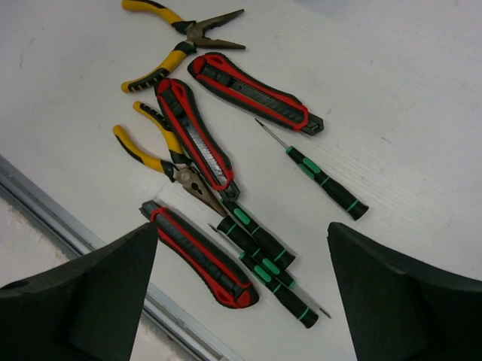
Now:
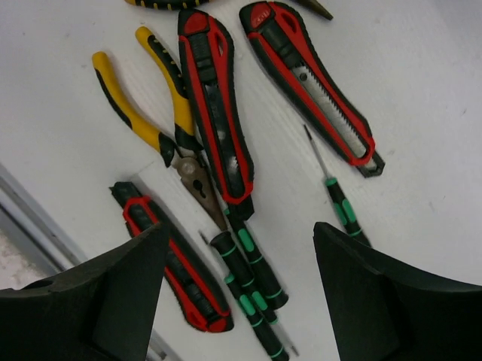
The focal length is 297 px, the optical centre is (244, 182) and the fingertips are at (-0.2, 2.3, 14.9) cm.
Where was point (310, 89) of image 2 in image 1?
[246, 93]
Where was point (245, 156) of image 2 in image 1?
[220, 153]
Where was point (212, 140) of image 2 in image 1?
[194, 151]
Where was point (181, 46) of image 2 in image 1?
[159, 101]
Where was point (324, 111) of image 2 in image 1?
[262, 103]
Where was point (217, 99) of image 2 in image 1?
[190, 124]
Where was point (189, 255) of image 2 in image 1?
[205, 243]
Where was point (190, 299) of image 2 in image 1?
[214, 279]
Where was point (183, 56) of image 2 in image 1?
[161, 107]
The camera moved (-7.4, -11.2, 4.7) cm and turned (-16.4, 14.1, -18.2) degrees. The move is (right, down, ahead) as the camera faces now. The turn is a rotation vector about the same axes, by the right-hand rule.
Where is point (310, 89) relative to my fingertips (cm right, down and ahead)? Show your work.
In image 1: (246, 93)
Lens distortion: small
Corrected for the turn = (246, 93) rotated by (16.4, -14.1, 18.2) degrees = (215, -19)
Shift in y = -19 − 89 = -108 px
Pixels from centre = -19 − 182 = -201 px
Depth = (focal length × move down − pixels from centre × move ahead) ÷ shift = (297 × (-11.2) − (-201) × 4.7) ÷ (-108) = (-3326.4 − (-944.7)) ÷ (-108) = -2381.7 ÷ (-108) = 22.1 cm
Right of the camera = (x − centre x) × depth ÷ focal length = (310 − 244) × 22.1 ÷ 297 = 4.9 cm
Down from the camera = (y − centre y) × depth ÷ focal length = (89 − 182) × 22.1 ÷ 297 = -6.9 cm
Offset = (right, down, depth) − fingertips = (4.9, -6.9, 22.1) − (-0.2, 2.3, 14.9) = (5.1, -9.2, 7.2) cm
Between the fingers? no
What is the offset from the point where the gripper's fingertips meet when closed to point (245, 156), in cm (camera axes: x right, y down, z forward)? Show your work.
In image 1: (220, 153)
Lens distortion: small
Corrected for the turn = (220, 153) rotated by (16.4, -14.1, 18.2) degrees = (166, 40)
Shift in y = 40 − 156 = -116 px
Pixels from centre = 40 − 182 = -142 px
Depth = (focal length × move down − pixels from centre × move ahead) ÷ shift = (297 × (-11.2) − (-142) × 4.7) ÷ (-116) = (-3326.4 − (-667.4)) ÷ (-116) = -2659 ÷ (-116) = 22.9 cm
Right of the camera = (x − centre x) × depth ÷ focal length = (245 − 244) × 22.9 ÷ 297 = 0.1 cm
Down from the camera = (y − centre y) × depth ÷ focal length = (156 − 182) × 22.9 ÷ 297 = -2.0 cm
Offset = (right, down, depth) − fingertips = (0.1, -2.0, 22.9) − (-0.2, 2.3, 14.9) = (0.3, -4.3, 8.0) cm
Between the fingers? no
